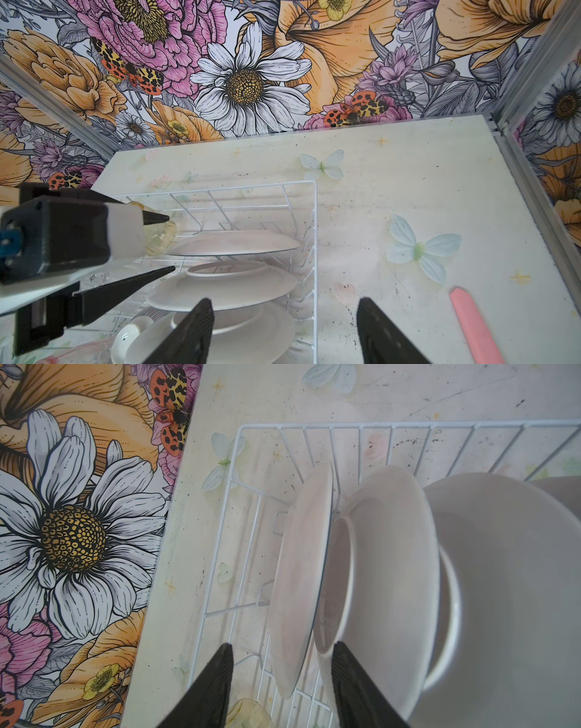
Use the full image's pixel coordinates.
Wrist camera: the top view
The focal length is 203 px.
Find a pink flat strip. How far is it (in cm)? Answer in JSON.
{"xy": [471, 324], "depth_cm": 26.6}
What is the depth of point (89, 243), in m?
0.097
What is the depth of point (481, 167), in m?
0.379
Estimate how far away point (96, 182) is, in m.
0.686
